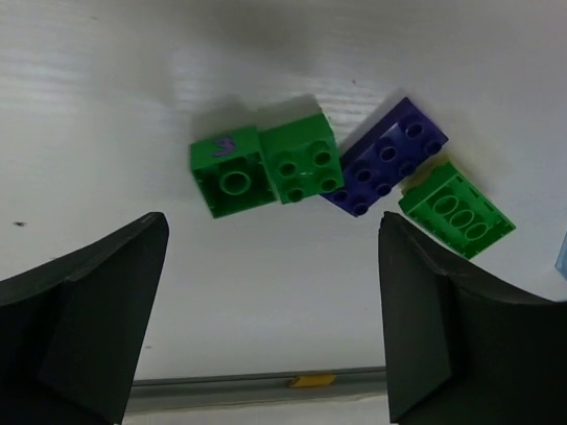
In a re-render with exponential distance fog, which would show weaker contrast, the purple lego located at (x=384, y=156) or the metal rail located at (x=254, y=388)? the metal rail
Where, right or left, would the purple lego located at (x=384, y=156) be in a top-bottom flipped copy of the picture? right
If an object sitting exactly at the photo's centre swapped places with the purple lego located at (x=384, y=156), which way would that object move, left or right? right
Would the purple lego located at (x=384, y=156) need a longer hook than the metal rail located at (x=254, y=388) to pull it in to the camera? no
